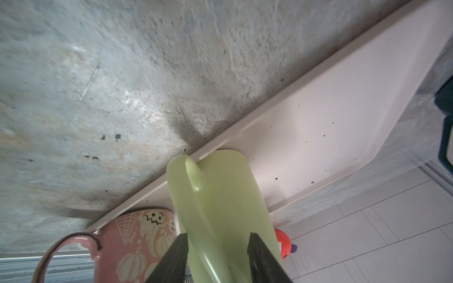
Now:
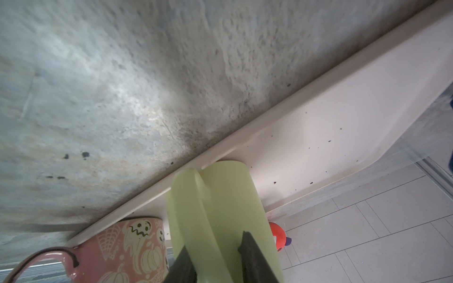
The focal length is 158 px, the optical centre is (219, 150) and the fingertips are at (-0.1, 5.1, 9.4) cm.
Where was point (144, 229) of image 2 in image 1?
[158, 218]
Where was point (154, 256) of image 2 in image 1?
[167, 242]
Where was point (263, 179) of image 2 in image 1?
[265, 174]
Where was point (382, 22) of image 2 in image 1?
[353, 28]
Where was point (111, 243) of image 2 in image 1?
[130, 230]
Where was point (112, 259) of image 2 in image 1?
[130, 243]
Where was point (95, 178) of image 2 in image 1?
[121, 161]
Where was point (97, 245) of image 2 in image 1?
[117, 230]
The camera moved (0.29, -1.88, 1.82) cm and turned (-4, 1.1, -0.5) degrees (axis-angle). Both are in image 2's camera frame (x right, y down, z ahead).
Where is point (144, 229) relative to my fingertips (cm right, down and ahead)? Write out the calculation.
Match in image 1: (158, 218)
Lens distortion: small
Corrected for the turn = (158, 218) rotated by (4, -1.1, 0.5) degrees = (156, 205)
Shift in y = 205 - 229 = -24 px
Pixels from centre = 205 - 150 = 55 px
Depth = (focal length × move down - pixels from centre × move ahead) / shift = (158 × (-1.88) - 55 × 1.82) / (-24) = (-297.04 - 100.1) / (-24) = -397.14 / (-24) = 16.5 cm
Right of the camera ≈ -7.7 cm
Down from the camera ≈ 7.6 cm
Offset = (right, down, depth) - fingertips = (-7.7, 7.6, 16.5) - (-0.1, 5.1, 9.4) = (-7.6, 2.5, 7.1) cm
Between the fingers? no
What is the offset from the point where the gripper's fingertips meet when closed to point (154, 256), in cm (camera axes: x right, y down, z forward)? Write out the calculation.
Match in image 1: (167, 242)
Lens distortion: small
Corrected for the turn = (167, 242) rotated by (4, -1.1, 0.5) degrees = (165, 228)
Shift in y = 228 - 256 = -28 px
Pixels from centre = 228 - 150 = 78 px
Depth = (focal length × move down - pixels from centre × move ahead) / shift = (158 × (-1.88) - 78 × 1.82) / (-28) = (-297.04 - 141.96) / (-28) = -439 / (-28) = 15.7 cm
Right of the camera ≈ -6.4 cm
Down from the camera ≈ 9.8 cm
Offset = (right, down, depth) - fingertips = (-6.4, 9.8, 15.7) - (-0.1, 5.1, 9.4) = (-6.3, 4.7, 6.3) cm
Between the fingers? no
